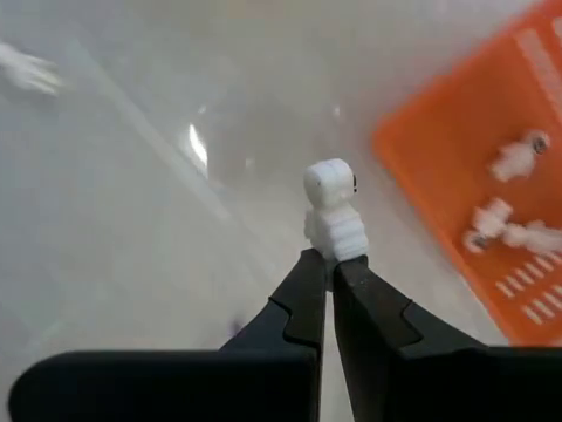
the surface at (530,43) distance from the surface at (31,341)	13.7 inches.
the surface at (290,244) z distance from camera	9.4 inches.
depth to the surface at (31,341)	10.1 inches.
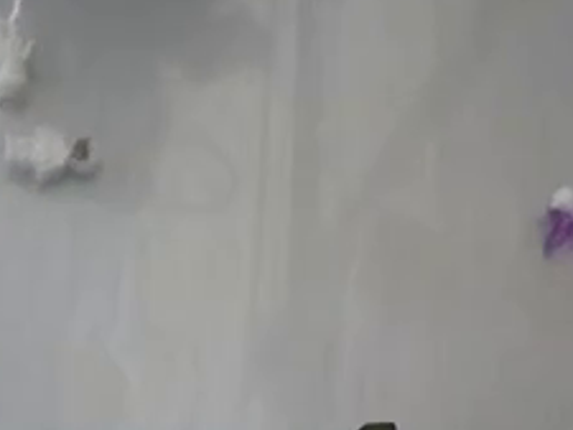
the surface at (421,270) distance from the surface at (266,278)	2.9 inches.
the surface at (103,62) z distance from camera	15.0 inches.
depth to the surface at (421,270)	14.6 inches.
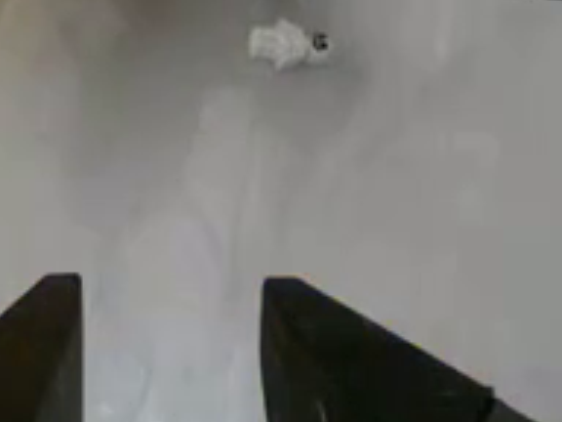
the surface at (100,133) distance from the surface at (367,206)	4.3 inches.
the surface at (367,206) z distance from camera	15.5 inches.
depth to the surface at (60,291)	3.9 inches.
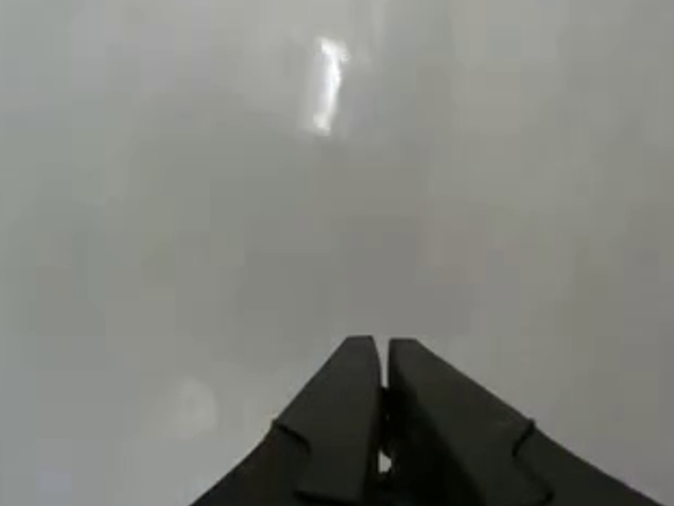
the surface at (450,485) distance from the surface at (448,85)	4.3 inches.
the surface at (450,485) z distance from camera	2.8 inches.
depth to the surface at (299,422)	3.0 inches.
